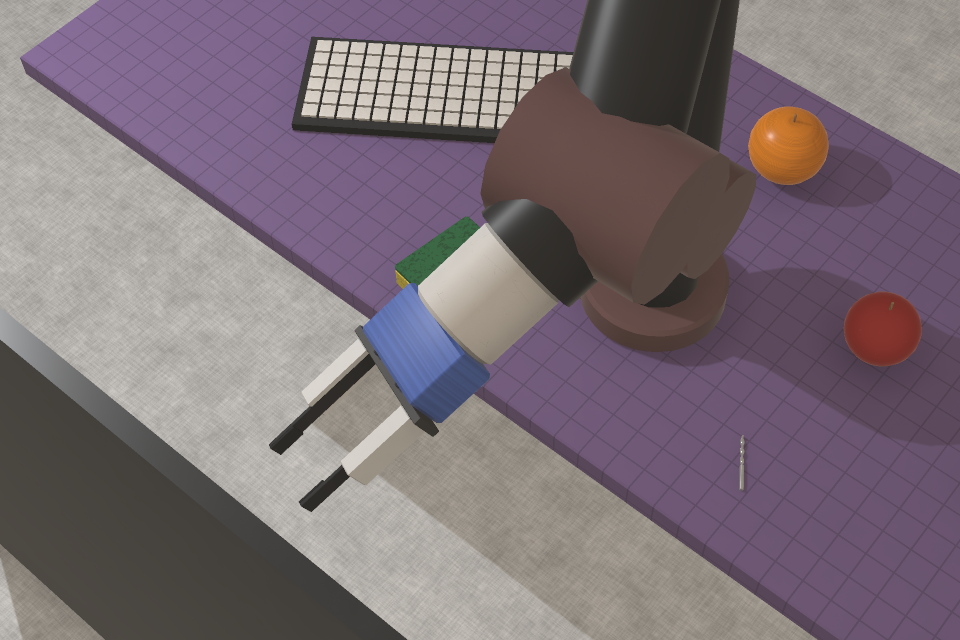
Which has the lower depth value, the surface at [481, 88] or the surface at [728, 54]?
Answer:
surface at [728, 54]
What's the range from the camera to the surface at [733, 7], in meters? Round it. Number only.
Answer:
1.1
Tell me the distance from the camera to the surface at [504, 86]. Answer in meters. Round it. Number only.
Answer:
1.6
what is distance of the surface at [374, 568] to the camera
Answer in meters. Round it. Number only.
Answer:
2.1
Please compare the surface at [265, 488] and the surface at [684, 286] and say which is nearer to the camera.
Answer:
surface at [684, 286]
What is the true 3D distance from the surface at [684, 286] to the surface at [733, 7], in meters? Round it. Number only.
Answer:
0.4
